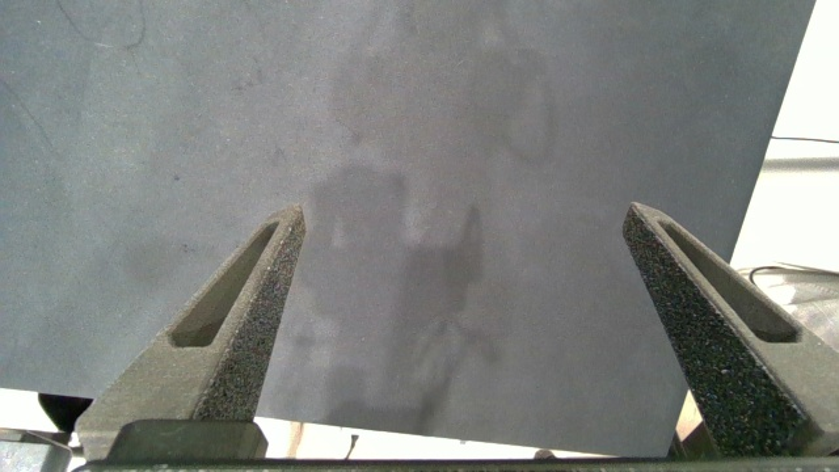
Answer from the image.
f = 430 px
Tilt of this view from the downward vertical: 13 deg
